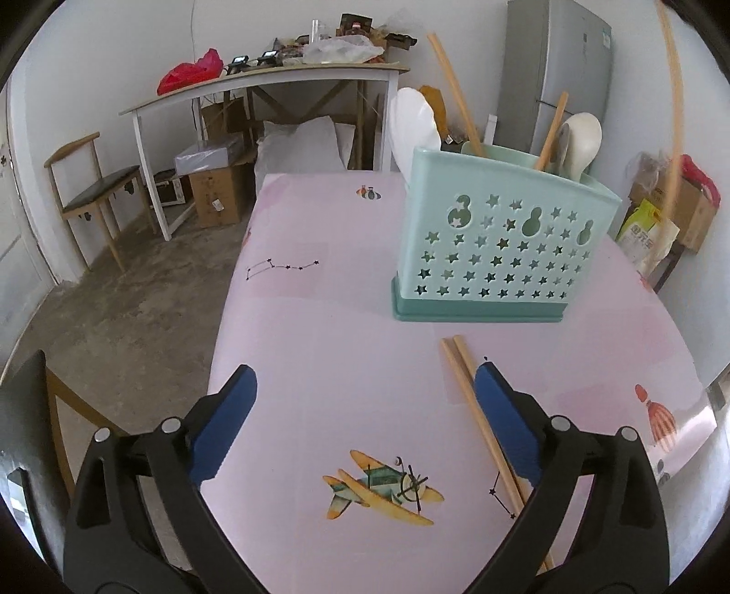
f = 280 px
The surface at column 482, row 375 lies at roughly 10.3 cm from the camera.
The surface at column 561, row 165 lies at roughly 16.5 cm from the camera.
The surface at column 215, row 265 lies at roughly 101.8 cm from the camera.
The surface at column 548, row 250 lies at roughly 18.8 cm from the camera.
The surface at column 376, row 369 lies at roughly 20.0 cm from the camera.
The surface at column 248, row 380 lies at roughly 10.2 cm from the camera.
